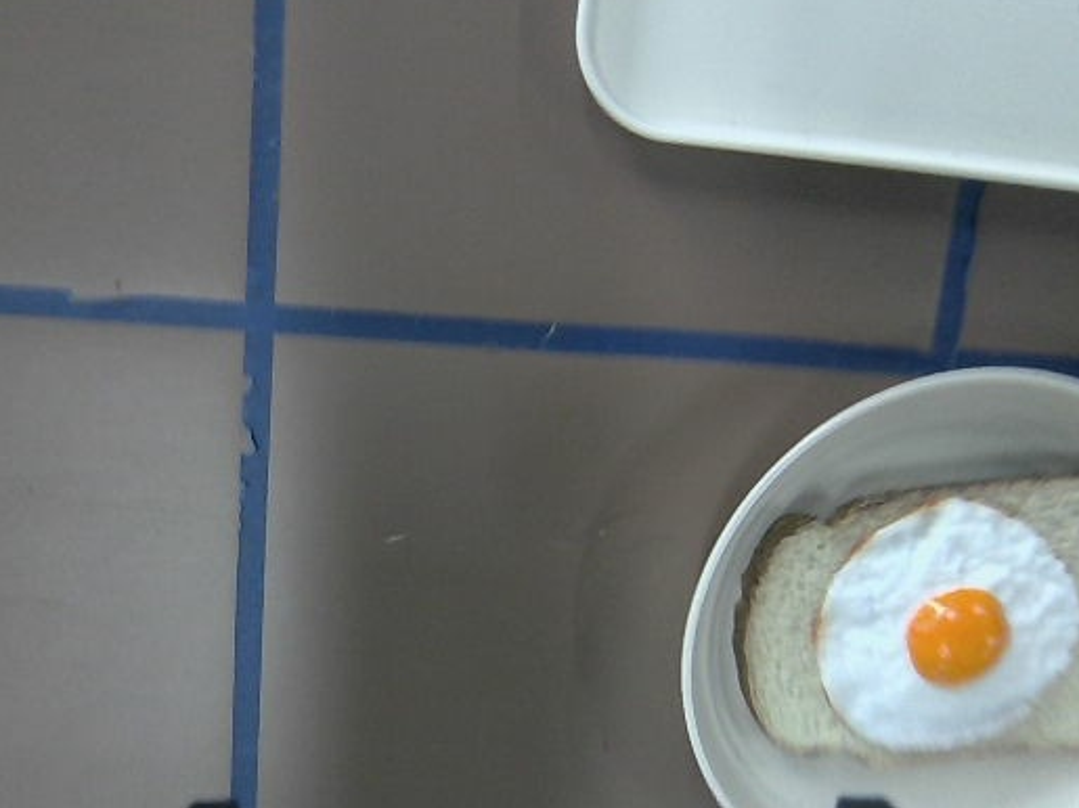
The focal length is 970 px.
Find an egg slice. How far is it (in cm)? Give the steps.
Position in the image: (948, 620)
Edges: (849, 725), (1037, 537)
Size in pixels = √((1037 - 849)² + (725 - 537)²) = 266 px
Actual size ≈ 9.1 cm
Depth = focal length · actual size / size in pixels = 970 · 9.1 / 266 = 33.2 cm
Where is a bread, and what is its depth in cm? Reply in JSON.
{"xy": [1069, 509], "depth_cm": 33.6}
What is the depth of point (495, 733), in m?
0.37
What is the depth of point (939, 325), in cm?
34.1
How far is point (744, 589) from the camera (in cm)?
34.4
